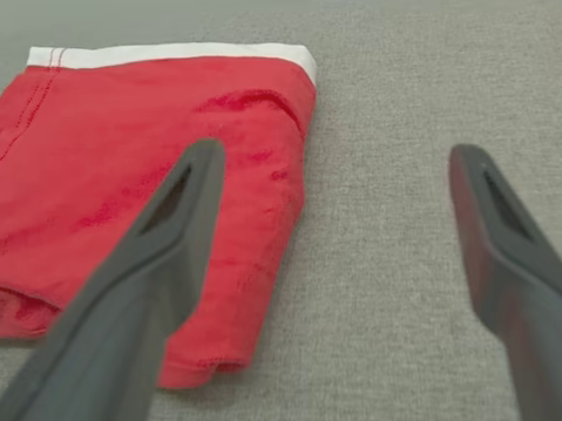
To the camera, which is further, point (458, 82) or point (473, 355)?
point (458, 82)

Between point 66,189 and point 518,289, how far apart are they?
0.204 meters

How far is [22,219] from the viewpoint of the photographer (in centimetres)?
23.5

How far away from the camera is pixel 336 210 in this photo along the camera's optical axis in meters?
0.252

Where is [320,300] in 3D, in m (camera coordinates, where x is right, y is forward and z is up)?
(0.015, 0.225, -0.034)

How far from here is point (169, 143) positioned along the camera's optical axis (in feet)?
0.790

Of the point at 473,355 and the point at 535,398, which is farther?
the point at 473,355

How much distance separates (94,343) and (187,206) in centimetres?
2.5

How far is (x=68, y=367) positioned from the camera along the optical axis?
69mm

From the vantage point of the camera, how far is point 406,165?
0.853ft

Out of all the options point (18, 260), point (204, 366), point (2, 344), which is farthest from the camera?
point (2, 344)

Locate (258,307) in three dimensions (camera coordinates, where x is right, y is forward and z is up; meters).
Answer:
(-0.007, 0.206, -0.033)

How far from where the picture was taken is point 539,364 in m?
0.069

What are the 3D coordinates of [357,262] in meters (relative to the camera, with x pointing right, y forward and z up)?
(0.030, 0.232, -0.020)

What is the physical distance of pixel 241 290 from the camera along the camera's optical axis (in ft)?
0.656

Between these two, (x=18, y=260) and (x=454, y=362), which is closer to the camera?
(x=454, y=362)

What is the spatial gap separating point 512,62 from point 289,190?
15.9cm

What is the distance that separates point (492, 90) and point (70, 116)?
206 millimetres

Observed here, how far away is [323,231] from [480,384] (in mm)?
87

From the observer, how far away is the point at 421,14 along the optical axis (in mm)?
366

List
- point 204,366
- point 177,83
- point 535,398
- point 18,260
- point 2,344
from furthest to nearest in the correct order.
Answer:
point 177,83
point 2,344
point 18,260
point 204,366
point 535,398

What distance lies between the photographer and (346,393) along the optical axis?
0.659ft

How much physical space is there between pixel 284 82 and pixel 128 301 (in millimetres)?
199
